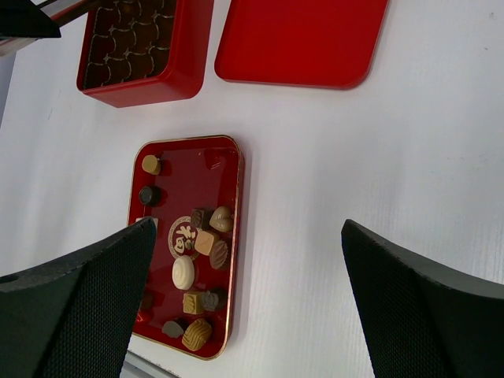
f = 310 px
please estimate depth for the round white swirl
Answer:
35.1cm
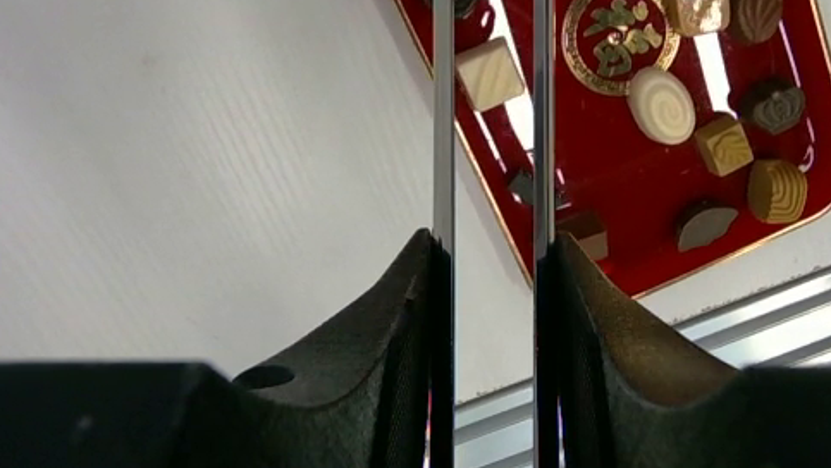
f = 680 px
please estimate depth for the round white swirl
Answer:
30.5cm
